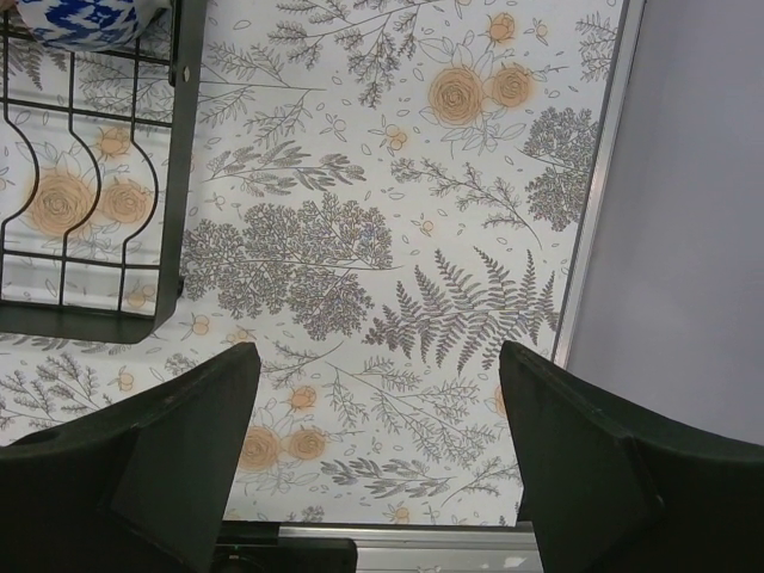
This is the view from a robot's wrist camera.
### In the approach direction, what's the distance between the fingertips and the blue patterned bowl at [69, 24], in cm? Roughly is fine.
Approx. 15 centimetres.

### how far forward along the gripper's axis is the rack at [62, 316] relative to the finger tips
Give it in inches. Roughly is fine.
Around 4 inches to go.

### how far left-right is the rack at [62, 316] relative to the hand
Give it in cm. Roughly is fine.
Roughly 20 centimetres left for the rack at [62, 316].

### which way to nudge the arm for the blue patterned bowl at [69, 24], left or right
Going by the photo, left.

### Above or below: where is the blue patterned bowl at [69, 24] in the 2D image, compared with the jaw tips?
The blue patterned bowl at [69, 24] appears above the jaw tips in the 2D image.

